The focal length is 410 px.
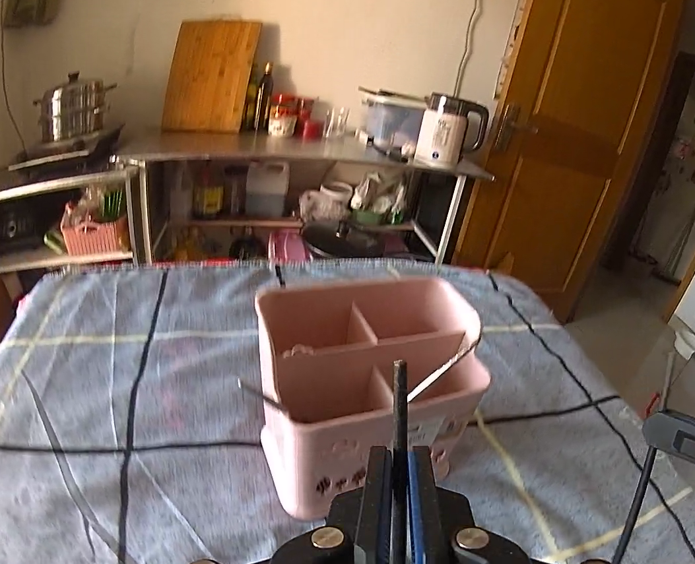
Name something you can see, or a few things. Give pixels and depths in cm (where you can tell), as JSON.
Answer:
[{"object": "white electric kettle", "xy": [447, 132], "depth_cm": 119.9}, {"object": "steel steamer pot", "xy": [73, 108]}, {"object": "pink plastic utensil caddy", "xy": [369, 439]}, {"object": "thin metal utensil handle", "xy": [443, 369]}, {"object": "wooden door", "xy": [566, 108], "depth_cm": 130.2}, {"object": "wooden cutting board", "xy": [211, 74], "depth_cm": 130.9}]

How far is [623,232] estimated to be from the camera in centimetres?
273.6

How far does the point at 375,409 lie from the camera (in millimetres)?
270

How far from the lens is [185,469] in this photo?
0.285 m

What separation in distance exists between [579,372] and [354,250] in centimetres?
101.6

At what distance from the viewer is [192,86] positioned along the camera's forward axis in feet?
4.313

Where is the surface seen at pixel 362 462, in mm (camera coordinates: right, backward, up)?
(8, -256, -122)

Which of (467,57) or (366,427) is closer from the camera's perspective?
(366,427)

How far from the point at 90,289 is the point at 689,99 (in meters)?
3.937

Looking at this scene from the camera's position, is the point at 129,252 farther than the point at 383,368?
Yes

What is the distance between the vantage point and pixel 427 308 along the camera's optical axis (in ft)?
1.051

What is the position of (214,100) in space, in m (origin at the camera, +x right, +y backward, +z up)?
(-0.503, -1.351, 0.686)

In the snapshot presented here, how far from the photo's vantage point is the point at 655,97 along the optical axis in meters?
1.292

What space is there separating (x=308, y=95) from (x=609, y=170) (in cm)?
130.5

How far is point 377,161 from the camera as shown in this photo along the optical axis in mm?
1214

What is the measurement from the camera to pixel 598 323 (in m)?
2.043

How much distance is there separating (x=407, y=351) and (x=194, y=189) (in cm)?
137.7

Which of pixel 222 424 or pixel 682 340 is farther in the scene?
pixel 682 340
